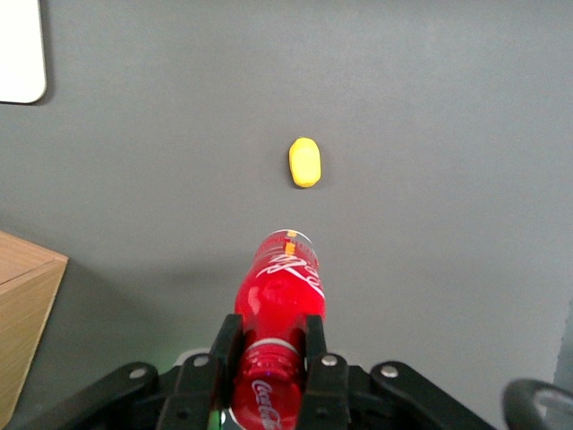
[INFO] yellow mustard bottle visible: false
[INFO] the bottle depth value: 17 cm
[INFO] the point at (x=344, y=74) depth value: 57 cm
